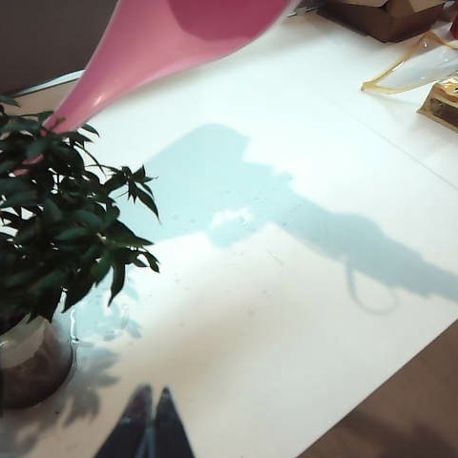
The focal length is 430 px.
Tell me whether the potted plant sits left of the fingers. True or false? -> true
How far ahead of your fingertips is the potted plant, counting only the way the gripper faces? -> 13.4 centimetres
